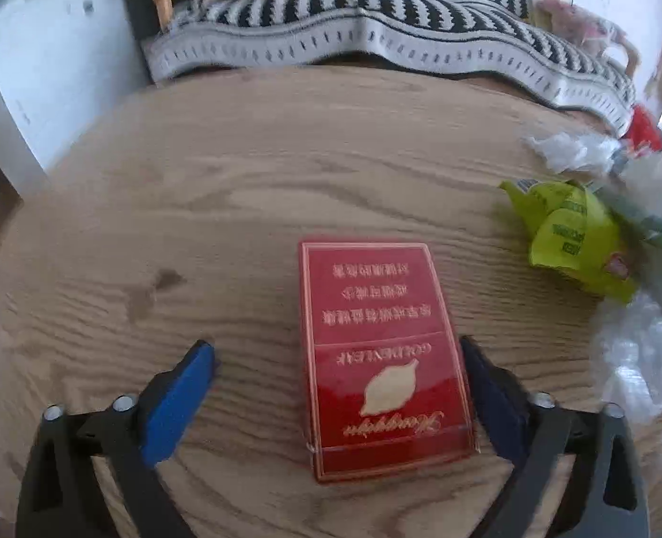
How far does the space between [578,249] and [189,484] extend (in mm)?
184

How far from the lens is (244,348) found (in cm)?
11.5

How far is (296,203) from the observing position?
0.509ft

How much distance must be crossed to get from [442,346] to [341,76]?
27.0 cm

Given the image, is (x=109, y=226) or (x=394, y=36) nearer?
(x=109, y=226)

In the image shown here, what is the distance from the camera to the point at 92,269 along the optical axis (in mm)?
135

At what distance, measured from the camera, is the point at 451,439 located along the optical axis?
7.2cm

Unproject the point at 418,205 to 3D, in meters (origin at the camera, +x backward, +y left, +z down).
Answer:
(-0.154, -0.048, -0.035)

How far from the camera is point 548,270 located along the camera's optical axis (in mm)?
130

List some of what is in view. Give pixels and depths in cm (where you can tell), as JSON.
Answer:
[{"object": "striped sofa", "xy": [353, 27], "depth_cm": 52.9}, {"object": "round wooden table", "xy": [234, 199], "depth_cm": 15.9}, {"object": "red cigarette box", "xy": [382, 356], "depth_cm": 8.5}, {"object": "yellow-green wrapper", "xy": [572, 237], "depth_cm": 8.9}, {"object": "white cabinet", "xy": [53, 65]}]

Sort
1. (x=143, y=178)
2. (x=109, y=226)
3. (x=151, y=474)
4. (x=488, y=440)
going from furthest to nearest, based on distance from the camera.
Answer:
(x=143, y=178), (x=109, y=226), (x=488, y=440), (x=151, y=474)

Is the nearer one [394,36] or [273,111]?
[273,111]

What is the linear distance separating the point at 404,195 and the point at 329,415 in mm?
124

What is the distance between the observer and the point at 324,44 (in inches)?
22.57

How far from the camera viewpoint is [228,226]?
0.486 ft

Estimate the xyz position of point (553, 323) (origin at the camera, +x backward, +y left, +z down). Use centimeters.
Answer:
(-11.5, -11.3, 2.8)

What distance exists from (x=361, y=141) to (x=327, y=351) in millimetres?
150

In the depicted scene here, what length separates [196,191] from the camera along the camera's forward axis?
164mm
